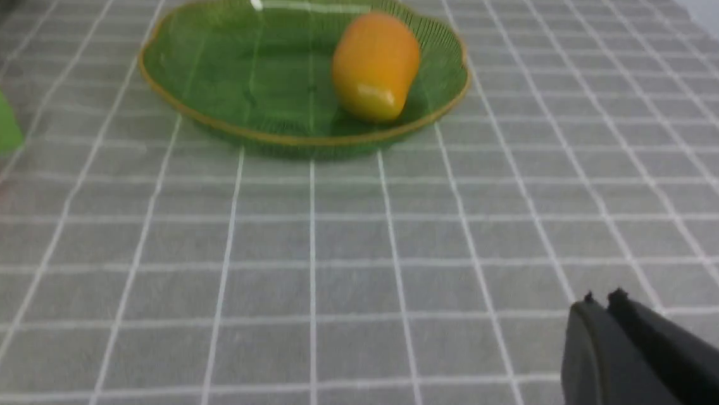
[INFO] farther object (the spot at (149, 326) | the spot at (107, 53)): The spot at (107, 53).
[INFO] camera-to-spot at (544, 34) distance: 571 mm.
[INFO] the spot at (125, 88) distance to camera: 452 mm.
[INFO] camera range gap the spot at (226, 57) over the spot at (73, 192): 126 mm.
